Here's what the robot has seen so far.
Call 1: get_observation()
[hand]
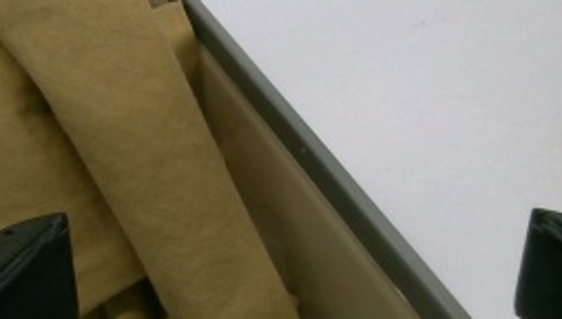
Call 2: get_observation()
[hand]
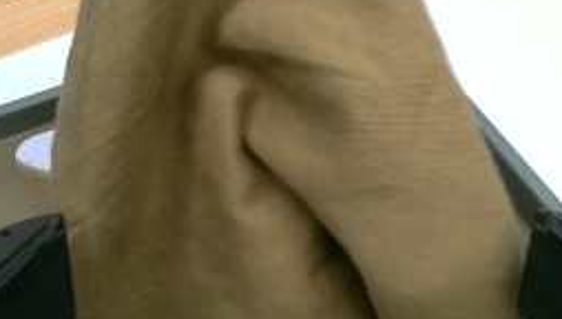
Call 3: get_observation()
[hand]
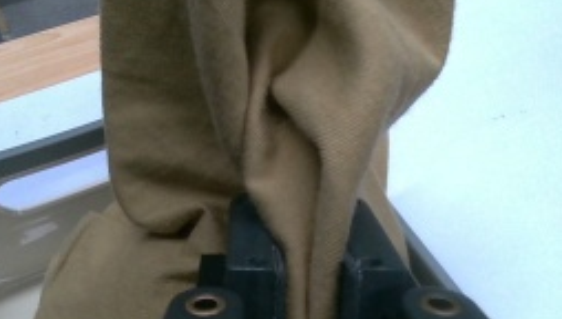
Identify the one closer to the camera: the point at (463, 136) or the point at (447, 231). The point at (447, 231)
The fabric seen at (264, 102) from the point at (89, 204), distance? 17.0 centimetres
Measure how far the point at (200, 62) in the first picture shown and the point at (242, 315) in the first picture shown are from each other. 10.3 centimetres
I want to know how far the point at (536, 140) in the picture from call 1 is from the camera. 27.1 centimetres
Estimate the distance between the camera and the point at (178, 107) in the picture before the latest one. 10.7 centimetres
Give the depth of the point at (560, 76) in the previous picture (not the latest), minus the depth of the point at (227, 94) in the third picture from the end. 9.6 centimetres
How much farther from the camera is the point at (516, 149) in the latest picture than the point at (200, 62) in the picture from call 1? 14.3 centimetres
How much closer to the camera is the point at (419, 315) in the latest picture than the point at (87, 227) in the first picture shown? 5.6 centimetres
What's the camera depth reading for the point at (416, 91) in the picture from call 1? 28.9 centimetres
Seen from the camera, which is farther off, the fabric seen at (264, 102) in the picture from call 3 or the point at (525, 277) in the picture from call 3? The point at (525, 277) in the picture from call 3
